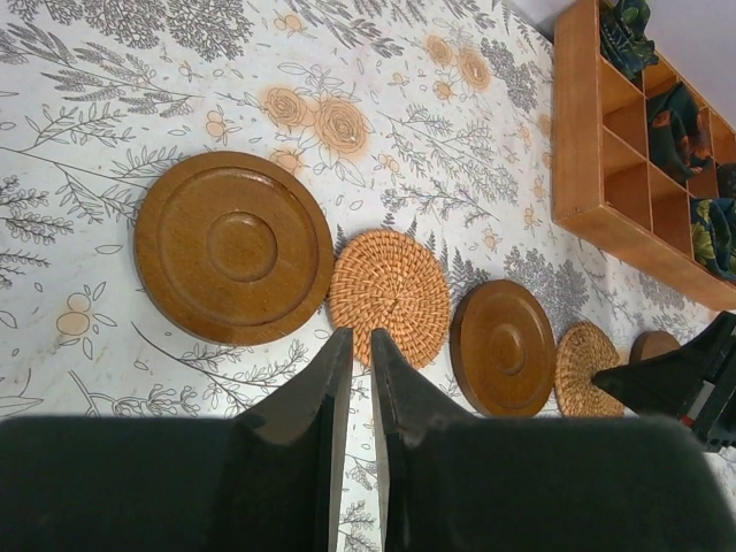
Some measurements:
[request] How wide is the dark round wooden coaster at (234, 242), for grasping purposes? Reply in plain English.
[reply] The true width of the dark round wooden coaster at (234, 242) is 10.7 cm.
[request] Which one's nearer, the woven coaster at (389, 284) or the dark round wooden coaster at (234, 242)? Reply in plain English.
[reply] Comparing the woven coaster at (389, 284) and the dark round wooden coaster at (234, 242), the smaller distance from the camera belongs to the dark round wooden coaster.
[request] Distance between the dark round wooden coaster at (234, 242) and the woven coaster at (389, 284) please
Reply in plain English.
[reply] Between the dark round wooden coaster at (234, 242) and the woven coaster at (389, 284), the distance is 10.5 cm.
